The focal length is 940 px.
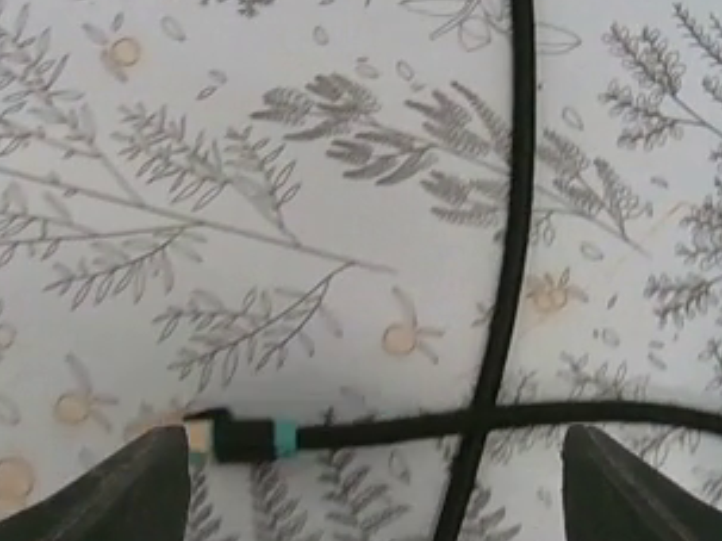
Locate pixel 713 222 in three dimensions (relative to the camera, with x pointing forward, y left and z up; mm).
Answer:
(255, -96, 13)

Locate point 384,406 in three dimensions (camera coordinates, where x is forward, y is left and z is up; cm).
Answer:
(24.8, -0.6, -3.6)

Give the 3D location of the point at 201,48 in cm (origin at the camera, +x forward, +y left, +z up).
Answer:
(25.8, 4.3, 6.0)

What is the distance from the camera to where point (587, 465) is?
13.0cm

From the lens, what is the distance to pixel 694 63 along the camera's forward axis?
260mm

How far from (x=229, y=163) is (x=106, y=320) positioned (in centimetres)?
5.3

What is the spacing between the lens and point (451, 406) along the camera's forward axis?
0.812ft

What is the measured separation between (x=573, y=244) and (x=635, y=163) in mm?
28

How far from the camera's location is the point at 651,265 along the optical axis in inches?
9.96

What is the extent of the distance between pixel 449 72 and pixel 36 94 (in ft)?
0.36

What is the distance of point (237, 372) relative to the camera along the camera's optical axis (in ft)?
0.81

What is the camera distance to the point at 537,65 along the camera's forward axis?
0.26 m

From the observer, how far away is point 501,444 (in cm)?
24.7

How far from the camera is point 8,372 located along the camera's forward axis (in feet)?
0.81

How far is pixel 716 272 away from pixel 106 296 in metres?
0.17

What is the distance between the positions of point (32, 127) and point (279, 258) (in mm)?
75

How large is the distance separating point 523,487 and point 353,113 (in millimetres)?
110

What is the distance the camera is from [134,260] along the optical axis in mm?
251
